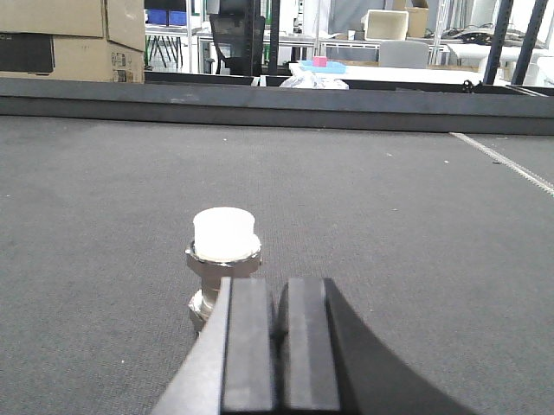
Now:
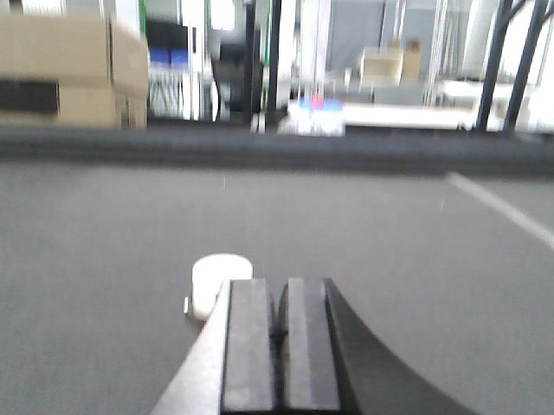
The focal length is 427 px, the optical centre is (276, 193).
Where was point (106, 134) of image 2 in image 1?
[103, 89]
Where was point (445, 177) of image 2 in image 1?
[450, 133]
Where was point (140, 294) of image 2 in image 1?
[142, 245]
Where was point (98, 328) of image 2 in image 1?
[100, 277]
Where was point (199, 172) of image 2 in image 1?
[199, 129]
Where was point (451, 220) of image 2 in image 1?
[455, 175]
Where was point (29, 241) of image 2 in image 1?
[28, 195]
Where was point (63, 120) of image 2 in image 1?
[58, 76]
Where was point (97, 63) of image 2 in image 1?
[91, 14]
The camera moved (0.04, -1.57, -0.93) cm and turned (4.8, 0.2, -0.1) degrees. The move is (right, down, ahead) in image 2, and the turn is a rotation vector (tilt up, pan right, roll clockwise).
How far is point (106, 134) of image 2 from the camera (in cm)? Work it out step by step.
Match in image 1: (103, 89)
Lens distortion: small
Without the rotation = (103, 89) rotated by (-4.8, -0.2, 0.1) degrees = (104, 126)
Parallax in y = 126 - 134 = -8 px, too small to triangulate
Estimated depth: about 93.5 cm
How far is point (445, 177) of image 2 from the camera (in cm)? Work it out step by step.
Match in image 1: (450, 133)
Lens distortion: small
Without the rotation = (450, 133) rotated by (-4.8, -0.2, 0.1) degrees = (447, 169)
Parallax in y = 169 - 177 = -8 px, too small to triangulate
Estimated depth: about 95.4 cm
